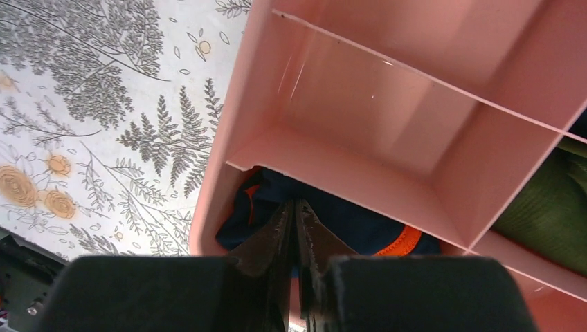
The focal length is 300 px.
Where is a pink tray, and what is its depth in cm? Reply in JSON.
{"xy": [406, 102], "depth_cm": 17.7}
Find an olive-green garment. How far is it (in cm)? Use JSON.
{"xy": [543, 219], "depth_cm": 13.8}
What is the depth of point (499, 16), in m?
0.155
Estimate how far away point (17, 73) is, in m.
0.213
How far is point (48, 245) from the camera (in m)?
0.277
